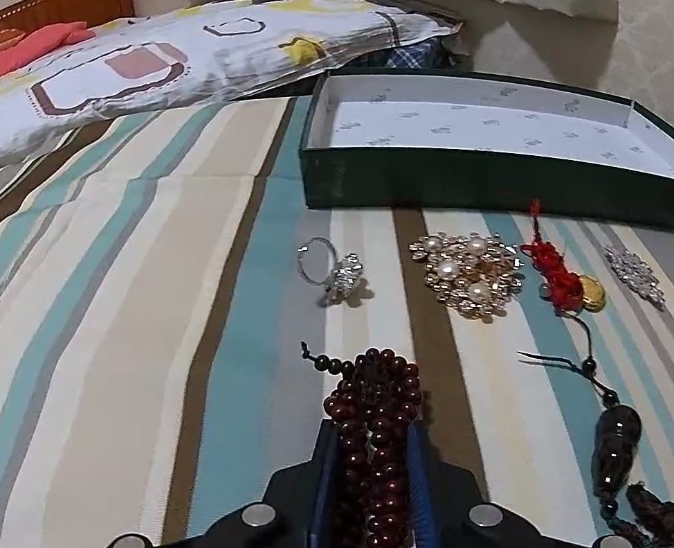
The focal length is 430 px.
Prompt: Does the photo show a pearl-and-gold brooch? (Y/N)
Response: Y

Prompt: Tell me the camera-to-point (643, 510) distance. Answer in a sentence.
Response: It's about 3.5 inches away.

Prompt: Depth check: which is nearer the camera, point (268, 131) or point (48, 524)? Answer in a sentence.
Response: It looks like point (48, 524) is nearer.

